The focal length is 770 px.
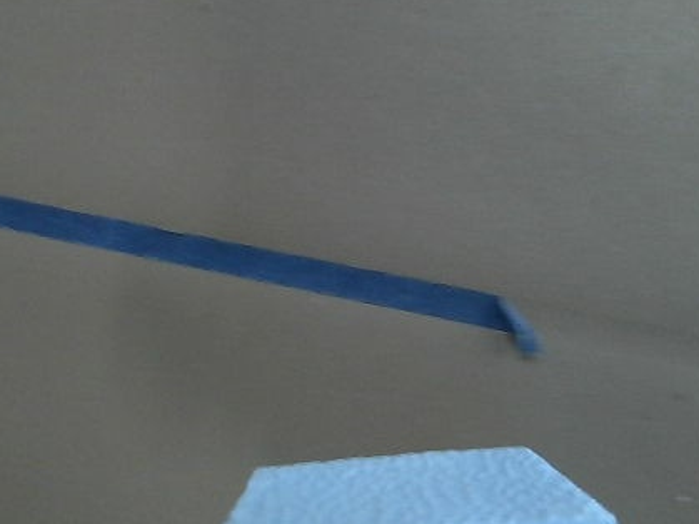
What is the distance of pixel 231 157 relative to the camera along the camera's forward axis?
0.779ft

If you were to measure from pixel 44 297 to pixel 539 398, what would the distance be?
153 mm

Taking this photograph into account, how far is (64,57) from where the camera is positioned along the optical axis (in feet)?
0.813

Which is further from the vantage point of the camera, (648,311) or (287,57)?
(287,57)

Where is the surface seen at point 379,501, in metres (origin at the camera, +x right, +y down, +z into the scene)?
(0.005, 0.036, 0.115)

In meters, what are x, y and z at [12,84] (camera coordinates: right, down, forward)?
(-0.108, -0.057, 0.249)

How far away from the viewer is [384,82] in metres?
0.234

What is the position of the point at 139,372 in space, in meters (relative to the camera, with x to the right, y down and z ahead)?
(-0.064, 0.034, 0.233)

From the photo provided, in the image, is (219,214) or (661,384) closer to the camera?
(661,384)

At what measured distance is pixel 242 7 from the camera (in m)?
0.242

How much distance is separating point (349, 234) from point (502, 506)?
5.11 inches

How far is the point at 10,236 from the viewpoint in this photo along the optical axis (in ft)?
0.797

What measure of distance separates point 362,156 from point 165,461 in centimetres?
10.9

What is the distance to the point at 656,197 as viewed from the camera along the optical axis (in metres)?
0.221

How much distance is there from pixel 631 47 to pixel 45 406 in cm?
20.5

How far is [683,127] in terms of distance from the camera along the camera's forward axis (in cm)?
22.2

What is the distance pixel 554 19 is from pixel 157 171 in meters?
0.128

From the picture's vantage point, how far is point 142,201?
0.784 feet

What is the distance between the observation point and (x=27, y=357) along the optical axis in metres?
0.238

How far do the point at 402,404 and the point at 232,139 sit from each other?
0.313 ft
